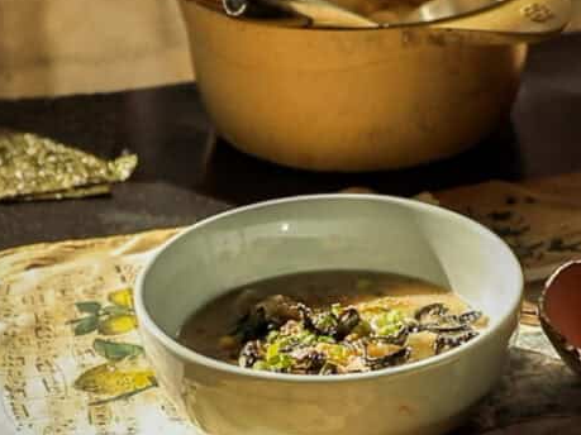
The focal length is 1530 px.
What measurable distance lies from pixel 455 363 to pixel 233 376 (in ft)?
0.39

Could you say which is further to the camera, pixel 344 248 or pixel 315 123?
pixel 315 123

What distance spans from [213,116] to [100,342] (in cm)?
30

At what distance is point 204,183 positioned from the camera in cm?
126

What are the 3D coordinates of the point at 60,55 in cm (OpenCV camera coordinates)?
(-22, -15, 147)

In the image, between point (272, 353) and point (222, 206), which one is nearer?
point (272, 353)

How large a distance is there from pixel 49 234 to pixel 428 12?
34 cm

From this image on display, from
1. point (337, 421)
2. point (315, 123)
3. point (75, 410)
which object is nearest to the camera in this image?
point (337, 421)

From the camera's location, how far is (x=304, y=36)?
1.16m

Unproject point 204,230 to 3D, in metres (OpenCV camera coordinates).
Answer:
(-0.06, 0.01, 0.99)

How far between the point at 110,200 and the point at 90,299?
17 cm

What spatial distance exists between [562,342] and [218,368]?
21 centimetres

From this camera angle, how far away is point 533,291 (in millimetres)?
1075

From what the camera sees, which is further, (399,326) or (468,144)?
(468,144)

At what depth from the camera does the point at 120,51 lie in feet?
4.89

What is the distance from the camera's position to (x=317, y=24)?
1.14m

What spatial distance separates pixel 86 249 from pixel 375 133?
242 mm

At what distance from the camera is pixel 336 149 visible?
4.01 feet

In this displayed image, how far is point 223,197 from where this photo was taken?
1237 mm

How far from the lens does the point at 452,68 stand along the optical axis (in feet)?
3.93

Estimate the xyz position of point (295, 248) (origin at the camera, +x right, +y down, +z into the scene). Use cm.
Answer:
(0, 2, 102)

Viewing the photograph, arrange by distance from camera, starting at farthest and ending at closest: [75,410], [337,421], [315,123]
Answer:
[315,123] > [75,410] > [337,421]

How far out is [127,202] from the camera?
4.07 ft
